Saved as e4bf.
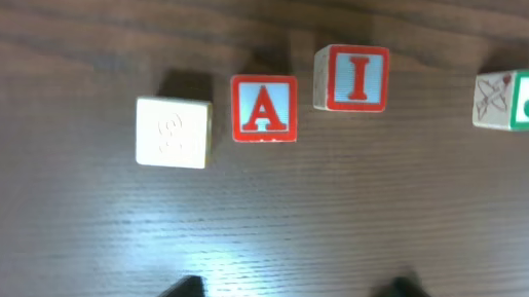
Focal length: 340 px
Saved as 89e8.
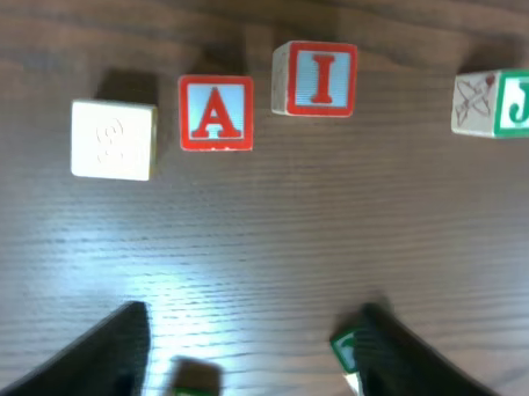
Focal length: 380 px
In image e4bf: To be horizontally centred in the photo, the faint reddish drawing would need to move left.
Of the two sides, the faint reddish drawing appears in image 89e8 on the right.
